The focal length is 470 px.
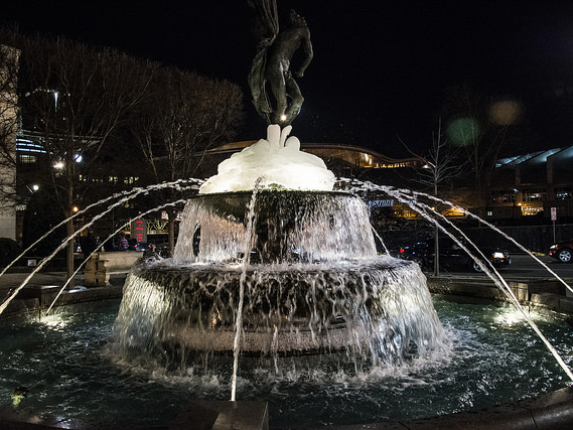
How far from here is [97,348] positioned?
22.3ft

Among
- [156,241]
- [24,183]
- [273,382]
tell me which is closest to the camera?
[273,382]

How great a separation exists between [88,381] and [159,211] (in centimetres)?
2515

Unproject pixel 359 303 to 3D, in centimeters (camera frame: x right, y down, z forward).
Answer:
(96, 117, 618)

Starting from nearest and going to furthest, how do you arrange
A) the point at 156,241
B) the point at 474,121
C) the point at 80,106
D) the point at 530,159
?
the point at 80,106, the point at 474,121, the point at 156,241, the point at 530,159

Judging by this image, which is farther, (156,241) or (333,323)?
(156,241)

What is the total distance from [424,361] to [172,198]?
20.3 m

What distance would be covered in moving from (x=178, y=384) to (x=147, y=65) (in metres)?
16.4

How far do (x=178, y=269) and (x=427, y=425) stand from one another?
4602 millimetres

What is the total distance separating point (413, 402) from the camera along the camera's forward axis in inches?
183

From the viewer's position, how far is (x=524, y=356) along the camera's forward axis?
618 centimetres

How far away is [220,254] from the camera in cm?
837

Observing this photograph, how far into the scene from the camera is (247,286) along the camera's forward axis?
597 centimetres

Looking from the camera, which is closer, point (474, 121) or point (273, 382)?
point (273, 382)

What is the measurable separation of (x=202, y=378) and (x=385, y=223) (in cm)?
3273

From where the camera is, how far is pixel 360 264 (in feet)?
24.4

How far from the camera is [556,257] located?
24.6m

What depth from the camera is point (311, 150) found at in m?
60.0

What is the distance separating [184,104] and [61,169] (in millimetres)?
7217

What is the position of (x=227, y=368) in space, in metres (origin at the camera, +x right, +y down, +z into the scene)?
(-0.74, 1.89, 5.77)

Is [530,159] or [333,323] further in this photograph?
[530,159]

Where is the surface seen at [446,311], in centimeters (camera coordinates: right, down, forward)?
(328, 198, 960)

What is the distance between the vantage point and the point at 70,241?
13.7 m
